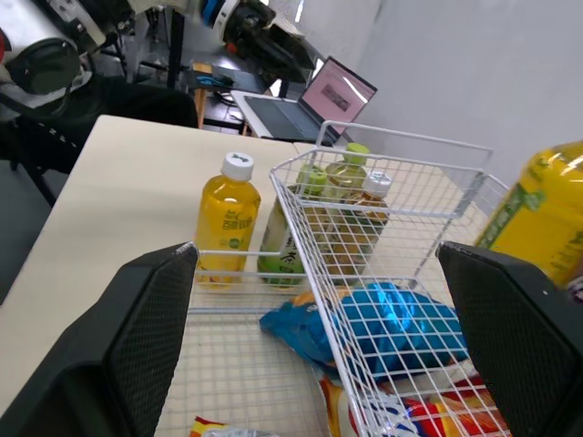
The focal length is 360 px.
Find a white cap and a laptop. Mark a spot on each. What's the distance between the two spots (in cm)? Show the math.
White cap: pixel (238, 164), depth: about 32.9 cm
Laptop: pixel (337, 95), depth: about 119.1 cm
Offset in the image plane: about 41.3 cm
Depth offset = 119.1 - 32.9 = 86.2 cm
Total distance = sqrt(offset in the image plane^2 + depth offset^2) = sqrt(41.3^2 + 86.2^2) = 95.6 cm
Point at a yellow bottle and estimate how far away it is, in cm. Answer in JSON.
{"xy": [230, 202], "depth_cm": 33.9}
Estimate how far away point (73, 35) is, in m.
0.325
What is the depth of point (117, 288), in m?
0.068
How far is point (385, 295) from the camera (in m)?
0.298
